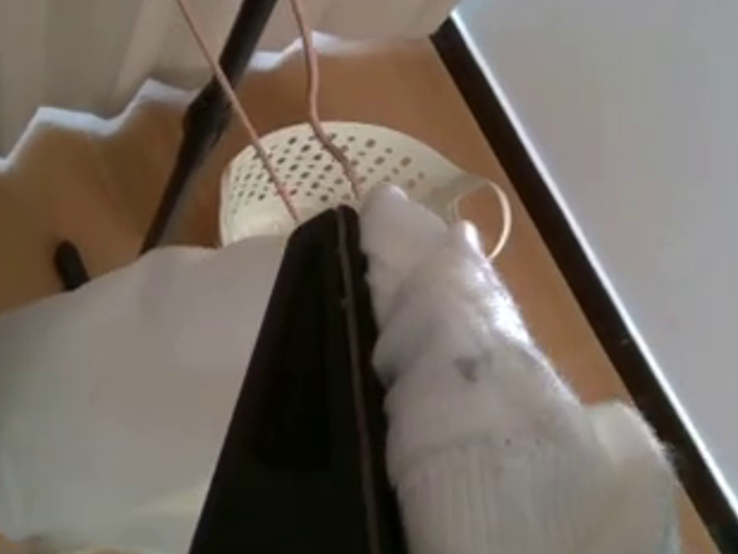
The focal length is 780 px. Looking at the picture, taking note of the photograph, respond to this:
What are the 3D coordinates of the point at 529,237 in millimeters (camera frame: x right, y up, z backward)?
(351, 88, -1772)

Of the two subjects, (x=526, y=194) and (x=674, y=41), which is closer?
(x=674, y=41)

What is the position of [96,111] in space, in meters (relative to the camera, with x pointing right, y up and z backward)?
(-0.507, 0.309, -1.412)

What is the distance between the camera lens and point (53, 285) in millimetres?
1328

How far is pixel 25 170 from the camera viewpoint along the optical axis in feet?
4.535

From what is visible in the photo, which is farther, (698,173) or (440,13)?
(440,13)

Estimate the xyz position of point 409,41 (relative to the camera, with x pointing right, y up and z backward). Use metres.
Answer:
(0.092, 0.555, -1.847)

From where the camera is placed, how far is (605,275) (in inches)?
66.72

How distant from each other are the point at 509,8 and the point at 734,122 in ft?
1.714

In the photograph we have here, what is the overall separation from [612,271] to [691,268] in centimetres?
18.6

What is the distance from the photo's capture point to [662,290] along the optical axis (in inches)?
62.74

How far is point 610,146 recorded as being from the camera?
1.562m

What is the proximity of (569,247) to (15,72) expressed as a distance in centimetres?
115.9

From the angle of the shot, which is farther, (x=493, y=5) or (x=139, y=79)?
(x=493, y=5)

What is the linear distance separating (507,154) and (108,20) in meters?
0.937

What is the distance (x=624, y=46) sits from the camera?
1.449 meters

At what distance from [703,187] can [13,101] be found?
1201 millimetres

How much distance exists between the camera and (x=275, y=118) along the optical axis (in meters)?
1.613

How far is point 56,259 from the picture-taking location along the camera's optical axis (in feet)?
4.407

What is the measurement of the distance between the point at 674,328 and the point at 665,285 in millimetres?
92

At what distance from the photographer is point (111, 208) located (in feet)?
4.667
